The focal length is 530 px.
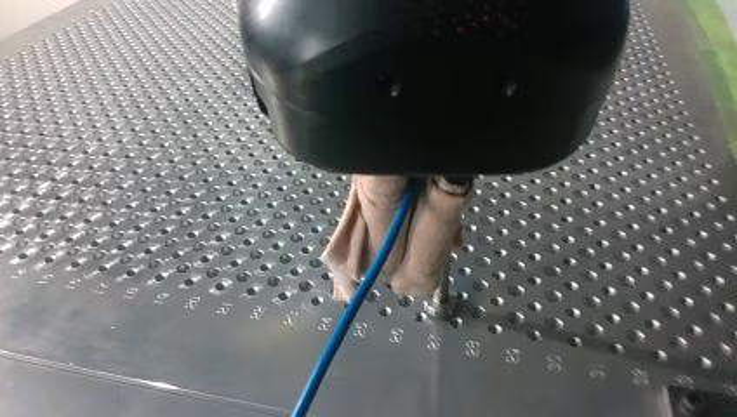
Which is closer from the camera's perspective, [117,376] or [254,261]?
[117,376]

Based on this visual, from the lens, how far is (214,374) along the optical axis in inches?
10.47

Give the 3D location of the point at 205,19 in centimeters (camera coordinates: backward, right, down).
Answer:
(-68.0, -21.6, -26.3)

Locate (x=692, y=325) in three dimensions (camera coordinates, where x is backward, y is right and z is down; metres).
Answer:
(-0.276, 0.166, 0.053)

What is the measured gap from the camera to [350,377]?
0.261m

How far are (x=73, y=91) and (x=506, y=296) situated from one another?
0.477 metres

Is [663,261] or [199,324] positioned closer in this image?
[199,324]

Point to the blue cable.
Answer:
(355,304)

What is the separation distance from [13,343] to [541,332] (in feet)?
0.931

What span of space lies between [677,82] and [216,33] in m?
0.501

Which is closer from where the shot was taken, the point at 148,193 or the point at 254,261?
the point at 254,261

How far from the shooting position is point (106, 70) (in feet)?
1.861

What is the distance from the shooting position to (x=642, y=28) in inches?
23.19

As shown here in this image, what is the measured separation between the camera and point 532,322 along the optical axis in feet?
0.926

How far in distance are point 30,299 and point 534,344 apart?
0.943ft

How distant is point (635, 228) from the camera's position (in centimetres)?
33.9

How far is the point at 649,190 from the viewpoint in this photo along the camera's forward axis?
36.5cm

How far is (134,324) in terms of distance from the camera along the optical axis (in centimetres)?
29.3
